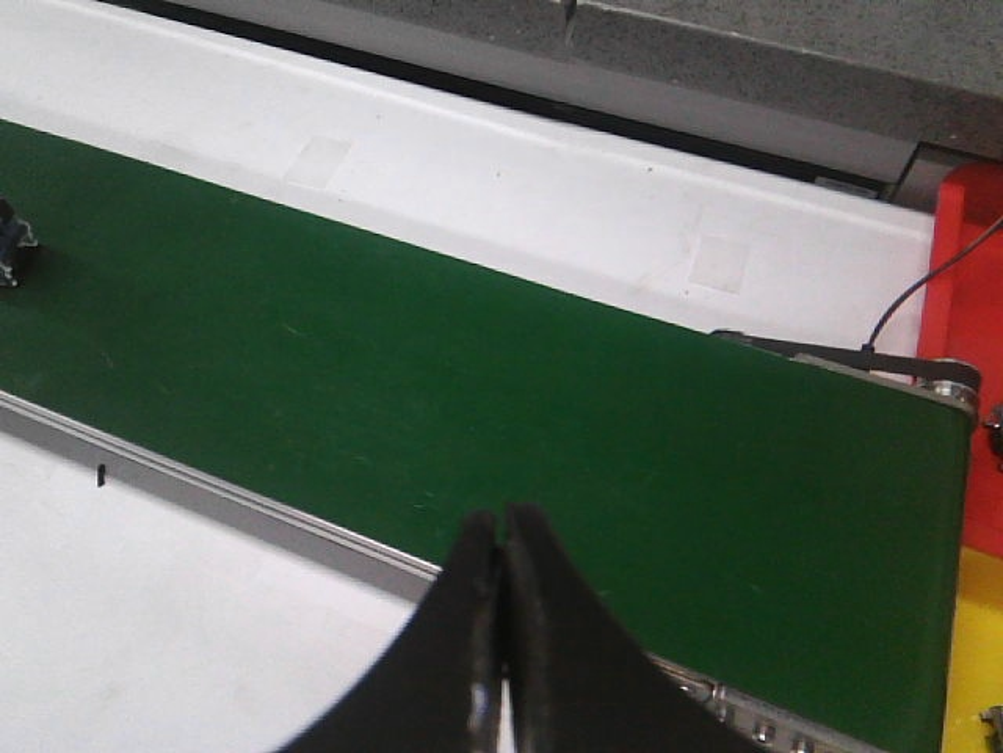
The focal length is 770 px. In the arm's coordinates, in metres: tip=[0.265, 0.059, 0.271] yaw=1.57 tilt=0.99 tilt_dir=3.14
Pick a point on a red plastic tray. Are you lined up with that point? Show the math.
Red plastic tray: at (963, 309)
Going straight down, the gripper lands: below the picture
Offset right in the picture ~ 0.260 m
Offset up in the picture ~ 0.241 m
Picture right, in the arm's axes = (cos(yaw), sin(yaw)) = (cos(1.57), sin(1.57)) = (0.001, 1.000)
Picture up, in the arm's axes = (-sin(yaw), cos(yaw)) = (-1.000, 0.001)
Move = offset right * picture right + offset up * picture up = 0.260 * (0.001, 1.000) + 0.241 * (-1.000, 0.001) = (-0.241, 0.260) m
New position = tip + move = (0.265, 0.059) + (-0.241, 0.260) = (0.024, 0.319) m
Length of the move = sqrt((-0.241)**2 + 0.260**2) = 0.355 m
Lined up (within 0.02 m)? 0.355 >= 0.02, so no
